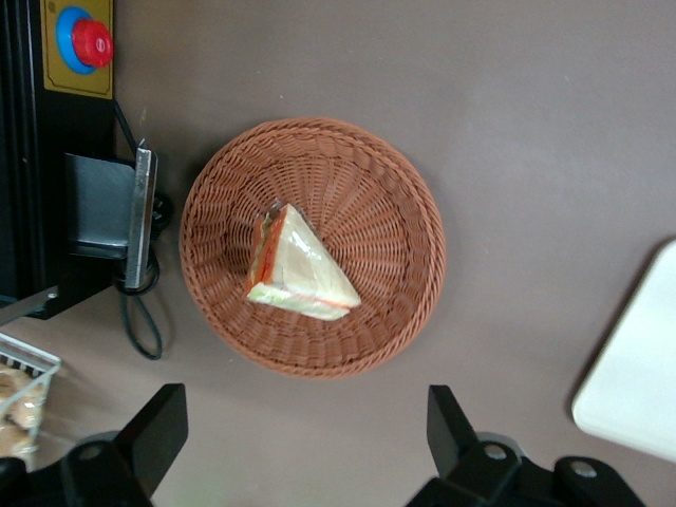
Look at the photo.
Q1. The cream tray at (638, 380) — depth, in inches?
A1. 19.6

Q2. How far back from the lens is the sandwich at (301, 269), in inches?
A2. 15.9

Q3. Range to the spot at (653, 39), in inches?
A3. 15.8

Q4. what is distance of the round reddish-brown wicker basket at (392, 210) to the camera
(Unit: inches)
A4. 18.1

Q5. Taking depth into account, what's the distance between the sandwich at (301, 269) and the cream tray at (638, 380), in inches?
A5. 17.1

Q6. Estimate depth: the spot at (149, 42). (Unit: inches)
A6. 17.7

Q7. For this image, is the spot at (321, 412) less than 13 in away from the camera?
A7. Nope

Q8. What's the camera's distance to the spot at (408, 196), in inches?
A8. 16.8

